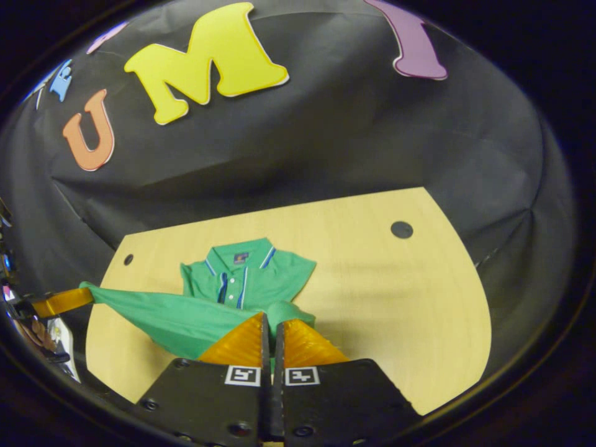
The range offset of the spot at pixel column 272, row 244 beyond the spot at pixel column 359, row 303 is 145 millimetres.
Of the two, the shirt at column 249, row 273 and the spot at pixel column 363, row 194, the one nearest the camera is the shirt at column 249, row 273.
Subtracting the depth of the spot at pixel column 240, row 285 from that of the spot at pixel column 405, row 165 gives 63 millimetres.
